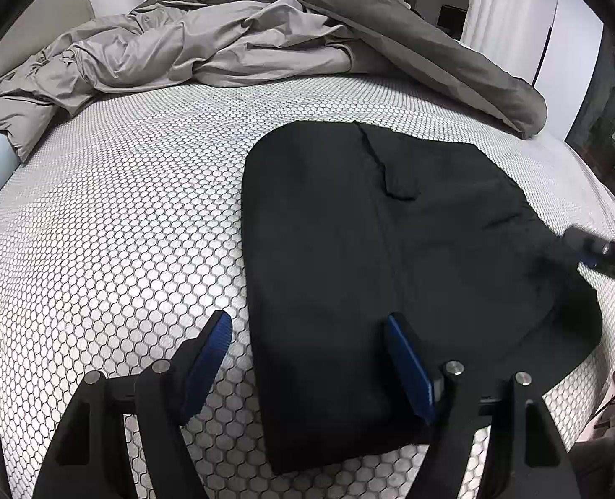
Depth estimate for pixel x=321, y=401, please. Answer in a sentence.
=> The image puts pixel x=321, y=401 at a depth of 9.9 cm.
Depth estimate for pixel x=235, y=168, please. Answer in a sentence.
=> The image puts pixel x=235, y=168 at a depth of 23.9 cm.
Depth estimate for pixel x=350, y=410, please. Answer in a sentence.
=> The image puts pixel x=350, y=410 at a depth of 9.7 cm.
Depth estimate for pixel x=281, y=232, please. Answer in a sentence.
=> The image puts pixel x=281, y=232 at a depth of 15.2 cm.
Depth estimate for pixel x=220, y=45, please. Answer in a sentence.
=> The image puts pixel x=220, y=45 at a depth of 36.4 cm.
